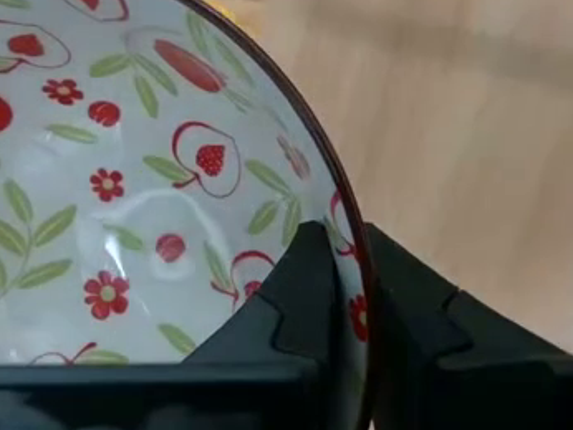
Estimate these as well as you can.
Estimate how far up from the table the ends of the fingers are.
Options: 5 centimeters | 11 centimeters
11 centimeters
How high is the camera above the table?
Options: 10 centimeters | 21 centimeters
21 centimeters
